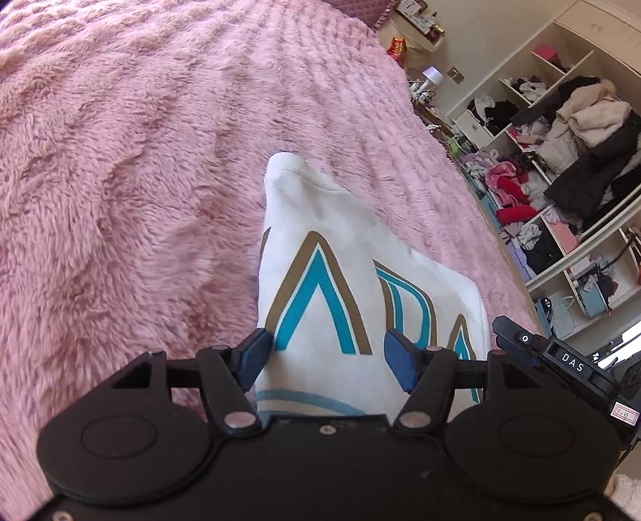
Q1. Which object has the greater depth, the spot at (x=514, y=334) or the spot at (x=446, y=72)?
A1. The spot at (x=446, y=72)

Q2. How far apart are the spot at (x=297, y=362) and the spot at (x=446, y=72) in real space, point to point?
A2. About 254.7 centimeters

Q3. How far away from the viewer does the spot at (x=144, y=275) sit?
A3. About 14.0 centimeters

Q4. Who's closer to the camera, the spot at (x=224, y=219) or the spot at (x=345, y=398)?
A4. The spot at (x=345, y=398)

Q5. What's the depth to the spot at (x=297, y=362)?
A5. About 15.2 centimeters

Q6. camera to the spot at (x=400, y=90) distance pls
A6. About 108.2 centimeters

